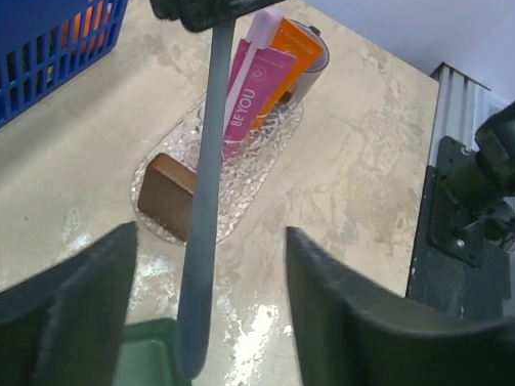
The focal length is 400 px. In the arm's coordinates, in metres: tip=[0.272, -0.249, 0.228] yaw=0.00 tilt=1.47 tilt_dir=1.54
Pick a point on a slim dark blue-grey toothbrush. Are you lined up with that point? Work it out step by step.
Slim dark blue-grey toothbrush: pixel (205, 207)
Spot straight below the gripper: (148, 352)
Error right in the picture ≈ -0.008 m (measured in the arm's xy plane; from this camera angle, the point appears right of the landing spot)
Error up in the picture ≈ -0.005 m (measured in the arm's xy plane; from this camera angle, the point appears above the landing spot)
Picture right, in the arm's axes = (cos(yaw), sin(yaw)) = (cos(0.00), sin(0.00)) = (1.000, 0.000)
Picture up, in the arm's axes = (-sin(yaw), cos(yaw)) = (0.000, 1.000)
Move = error right × picture right + error up × picture up = -0.008 × (1.000, 0.000) + (-0.005) × (0.000, 1.000) = (-0.008, -0.005) m
Target = tip + move = (0.272, -0.249) + (-0.008, -0.005) = (0.264, -0.254) m
Length of the move = √((-0.008)² + (-0.005)²) = 0.009 m
Lined up (within 0.02 m)? 0.009 < 0.02, so yes
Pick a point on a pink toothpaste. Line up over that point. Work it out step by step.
Pink toothpaste: pixel (251, 99)
Spot straight below the gripper: (148, 352)
Error right in the picture ≈ 0.053 m
Error up in the picture ≈ 0.178 m
Picture right, in the arm's axes = (cos(yaw), sin(yaw)) = (cos(0.00), sin(0.00)) = (1.000, 0.000)
Picture up, in the arm's axes = (-sin(yaw), cos(yaw)) = (0.000, 1.000)
Move = error right × picture right + error up × picture up = 0.053 × (1.000, 0.000) + 0.178 × (0.000, 1.000) = (0.053, 0.178) m
Target = tip + move = (0.272, -0.249) + (0.053, 0.178) = (0.325, -0.071) m
Length of the move = √(0.053² + 0.178²) = 0.186 m
Already lined up (within 0.02 m)? 0.186 ≥ 0.02, so no
